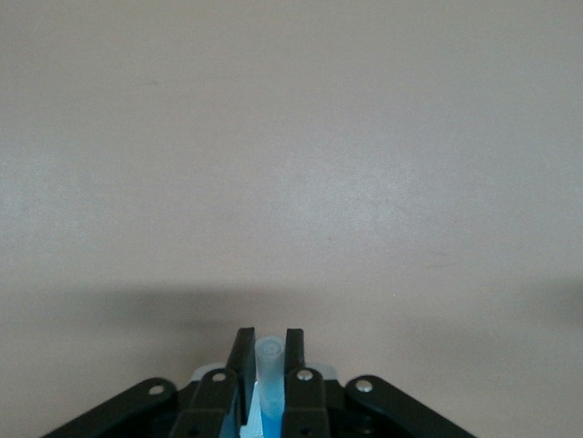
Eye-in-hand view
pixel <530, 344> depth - 28.8 centimetres.
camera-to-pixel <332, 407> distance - 10.8 centimetres.
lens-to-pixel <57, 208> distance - 29.1 centimetres.
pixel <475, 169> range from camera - 29.7 centimetres.
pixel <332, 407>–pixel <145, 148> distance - 26.0 centimetres.
